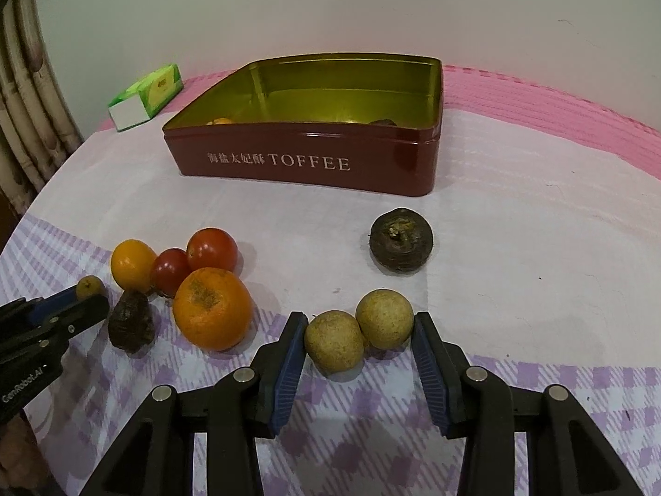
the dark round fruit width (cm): 3.4
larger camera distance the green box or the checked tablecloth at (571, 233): green box
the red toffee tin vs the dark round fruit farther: red toffee tin
